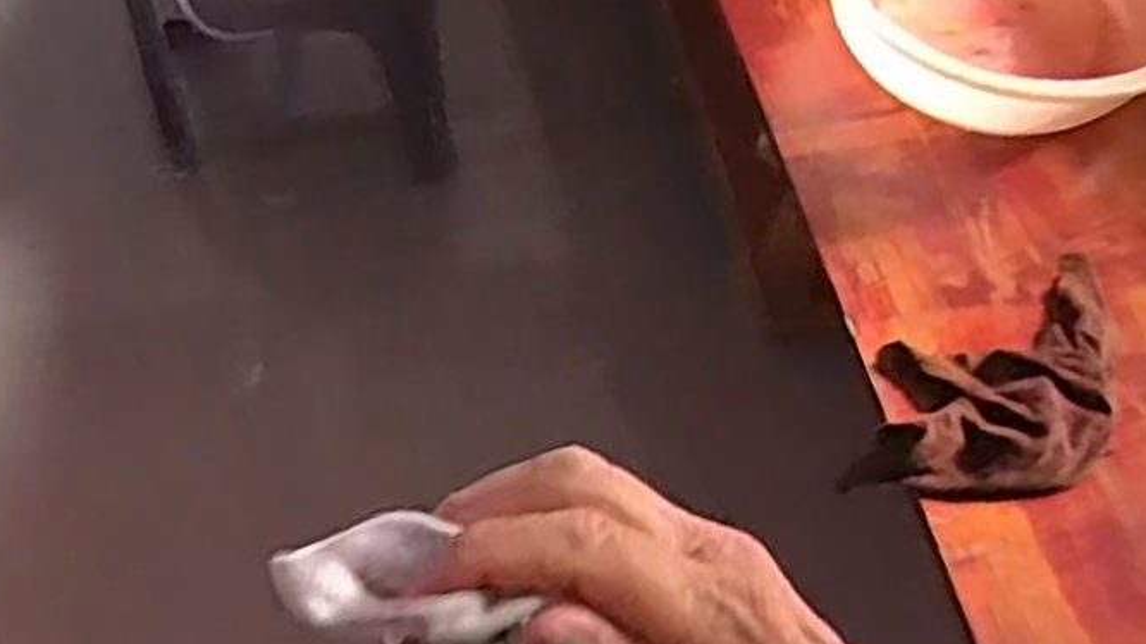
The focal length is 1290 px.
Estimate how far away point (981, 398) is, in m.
0.860
